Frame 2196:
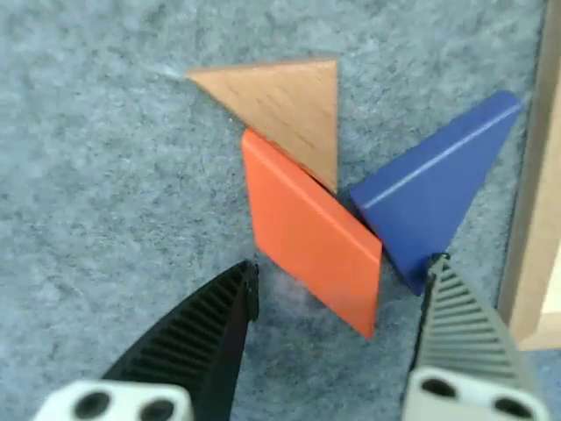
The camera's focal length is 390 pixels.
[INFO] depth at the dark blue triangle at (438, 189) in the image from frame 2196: 10.1 centimetres.
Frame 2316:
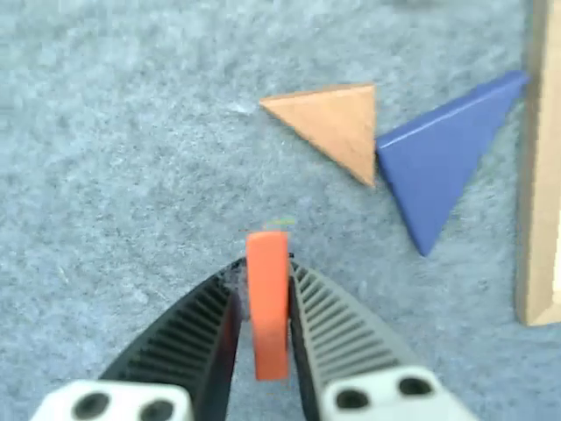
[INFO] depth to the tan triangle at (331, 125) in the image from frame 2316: 12.0 centimetres.
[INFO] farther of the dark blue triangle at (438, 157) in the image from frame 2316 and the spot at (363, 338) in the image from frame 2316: The dark blue triangle at (438, 157) in the image from frame 2316.
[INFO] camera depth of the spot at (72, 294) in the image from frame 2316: 15.9 centimetres.
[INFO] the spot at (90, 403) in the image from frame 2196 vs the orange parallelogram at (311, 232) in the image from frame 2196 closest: The spot at (90, 403) in the image from frame 2196.
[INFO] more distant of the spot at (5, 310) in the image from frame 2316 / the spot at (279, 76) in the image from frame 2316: The spot at (5, 310) in the image from frame 2316.
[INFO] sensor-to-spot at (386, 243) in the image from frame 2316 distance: 14.8 centimetres.
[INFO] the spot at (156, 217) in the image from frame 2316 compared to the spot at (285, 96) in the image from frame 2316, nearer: The spot at (285, 96) in the image from frame 2316.
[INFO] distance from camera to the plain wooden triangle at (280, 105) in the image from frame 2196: 9.2 centimetres.
